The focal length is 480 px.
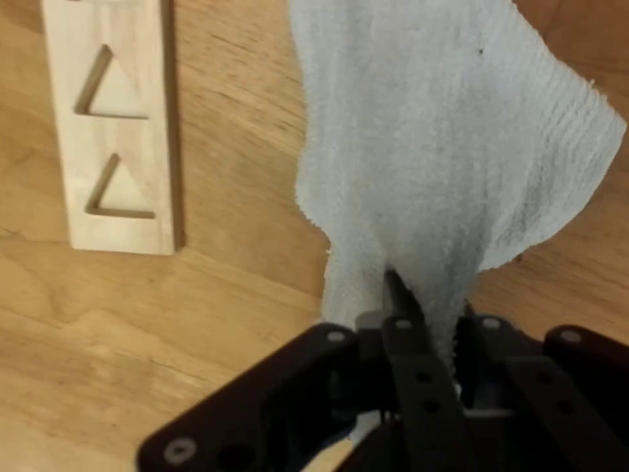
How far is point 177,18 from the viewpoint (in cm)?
22.8

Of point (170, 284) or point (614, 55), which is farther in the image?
point (170, 284)

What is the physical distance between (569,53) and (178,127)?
189 mm

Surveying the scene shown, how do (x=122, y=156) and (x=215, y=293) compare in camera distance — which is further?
(x=215, y=293)

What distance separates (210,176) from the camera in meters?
0.252

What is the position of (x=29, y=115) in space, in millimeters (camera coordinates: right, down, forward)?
(-144, -61, 249)

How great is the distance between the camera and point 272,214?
256mm

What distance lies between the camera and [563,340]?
0.362 feet

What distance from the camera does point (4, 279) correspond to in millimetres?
277

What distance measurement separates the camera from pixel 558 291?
251 millimetres

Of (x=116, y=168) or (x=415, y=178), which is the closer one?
(x=415, y=178)

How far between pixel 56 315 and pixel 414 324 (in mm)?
238

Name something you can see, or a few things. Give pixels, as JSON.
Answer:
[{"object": "towel", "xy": [416, 131]}]

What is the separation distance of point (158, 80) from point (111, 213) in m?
0.073

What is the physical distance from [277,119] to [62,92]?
0.335ft

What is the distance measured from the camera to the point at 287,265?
26.5 cm

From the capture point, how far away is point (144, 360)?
0.287 meters

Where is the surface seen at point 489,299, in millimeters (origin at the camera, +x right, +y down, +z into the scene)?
(94, 34, 255)
